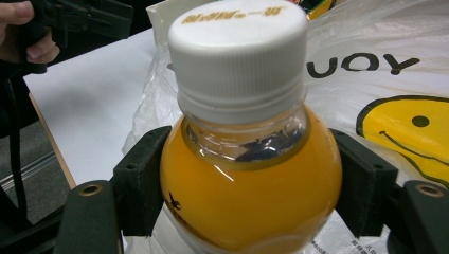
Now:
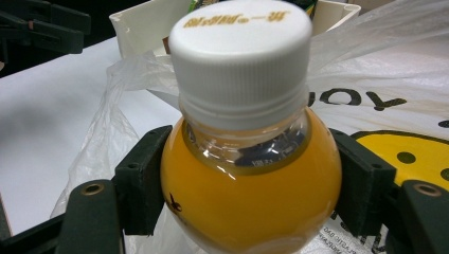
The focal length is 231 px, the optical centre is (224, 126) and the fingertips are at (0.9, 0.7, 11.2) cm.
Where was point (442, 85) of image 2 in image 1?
out of view
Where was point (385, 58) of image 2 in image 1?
[400, 19]
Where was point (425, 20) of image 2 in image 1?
out of view
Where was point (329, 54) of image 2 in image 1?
[352, 19]
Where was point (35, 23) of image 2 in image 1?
[93, 11]
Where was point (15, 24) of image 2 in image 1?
[77, 11]
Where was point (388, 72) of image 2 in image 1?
[403, 32]
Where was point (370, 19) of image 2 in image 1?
out of view
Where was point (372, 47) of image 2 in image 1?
[389, 9]
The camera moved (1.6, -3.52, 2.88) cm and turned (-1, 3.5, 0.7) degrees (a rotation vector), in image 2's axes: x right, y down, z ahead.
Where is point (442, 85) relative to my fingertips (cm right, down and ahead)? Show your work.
Same point in image 1: out of view, so can't triangulate
Depth: about 12.2 cm
Right of the camera = (x - centre x) * depth / focal length = (442 - 224) * 12.2 / 231 = 11.5 cm
Down from the camera = (y - centre y) * depth / focal length = (85 - 126) * 12.2 / 231 = -2.2 cm
From the fingertips = (right, down, depth) - fingertips = (11.5, -2.2, 12.2) - (0.9, 0.7, 11.2) = (10.6, -2.9, 1.0) cm
Would the fingertips close on that exact spot? no
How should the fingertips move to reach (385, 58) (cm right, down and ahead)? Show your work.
Same point in image 1: (400, 19)
Lens distortion: small
With the camera's turn undone = (400, 19) rotated by (1, -3.5, -0.7) degrees = (379, 17)
Shift in y = 17 - 58 = -41 px
Pixels from centre = 17 - 126 = -109 px
Depth = (focal length * move down - pixels from centre * move ahead) / shift = (231 * (-3.52) - (-109) * 2.88) / (-41) = (-813.12 - (-313.92)) / (-41) = -499.2 / (-41) = 12.2 cm
Right of the camera = (x - centre x) * depth / focal length = (385 - 224) * 12.2 / 231 = 8.5 cm
Down from the camera = (y - centre y) * depth / focal length = (58 - 126) * 12.2 / 231 = -3.6 cm
From the fingertips = (right, down, depth) - fingertips = (8.5, -3.6, 12.2) - (0.9, 0.7, 11.2) = (7.6, -4.3, 1.0) cm
Would the fingertips close on that exact spot? no
